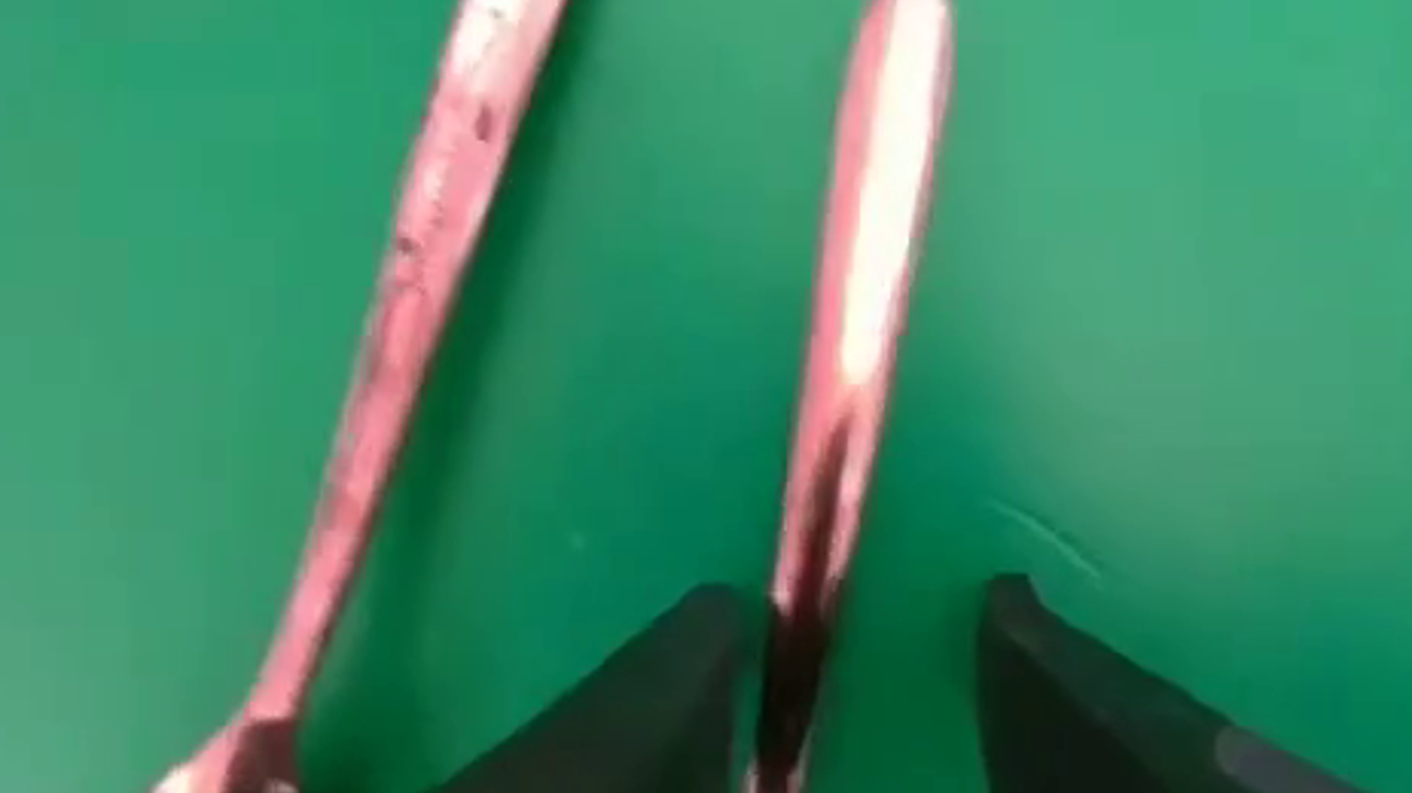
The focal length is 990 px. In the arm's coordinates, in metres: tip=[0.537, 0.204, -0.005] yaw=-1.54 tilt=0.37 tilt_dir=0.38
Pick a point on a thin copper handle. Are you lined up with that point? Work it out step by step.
Thin copper handle: at (901, 59)
Going straight down, the gripper lands at: (861, 618)
Error right in the image ≈ 0.005 m
Error up in the image ≈ 0.054 m
Image right, in the arm's axes = (cos(yaw), sin(yaw)) = (cos(-1.54), sin(-1.54)) = (0.031, -1.000)
Image up, in the arm's axes = (-sin(yaw), cos(yaw)) = (1.000, 0.031)
Move = error right * image right + error up * image up = 0.005 * (0.031, -1.000) + 0.054 * (1.000, 0.031) = (0.054, -0.003) m
Target = tip + move = (0.537, 0.204) + (0.054, -0.003) = (0.591, 0.201) m
Length of the move = sqrt(0.054^2 + (-0.003)^2) = 0.054 m
Lined up (within 0.02 m)? 0.054 >= 0.02, so no
